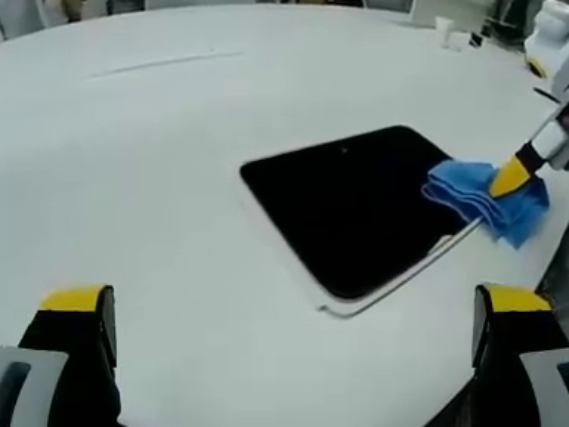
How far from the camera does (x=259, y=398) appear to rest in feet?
0.507

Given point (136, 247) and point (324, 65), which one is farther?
point (324, 65)

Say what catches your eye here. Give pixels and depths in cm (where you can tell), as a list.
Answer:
- round white table [99, 152]: 29.0 cm
- dark rectangular mirror [358, 204]

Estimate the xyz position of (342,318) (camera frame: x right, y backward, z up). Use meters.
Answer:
(0.037, -0.195, -0.069)

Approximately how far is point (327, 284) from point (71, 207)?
0.224 m

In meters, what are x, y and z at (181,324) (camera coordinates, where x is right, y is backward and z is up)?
(-0.064, -0.181, -0.071)

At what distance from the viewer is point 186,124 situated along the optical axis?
34.4 cm

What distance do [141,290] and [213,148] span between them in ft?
0.564

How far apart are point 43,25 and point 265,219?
1.801 metres

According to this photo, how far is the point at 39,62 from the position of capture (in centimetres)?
50.1

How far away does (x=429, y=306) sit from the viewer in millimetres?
202

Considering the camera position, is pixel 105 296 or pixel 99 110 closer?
pixel 105 296

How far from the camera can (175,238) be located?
22.8cm

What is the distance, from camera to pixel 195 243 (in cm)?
22.8

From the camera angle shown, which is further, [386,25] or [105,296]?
[386,25]

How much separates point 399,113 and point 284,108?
170 millimetres

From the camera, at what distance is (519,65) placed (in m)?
0.924

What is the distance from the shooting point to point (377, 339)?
0.185 m
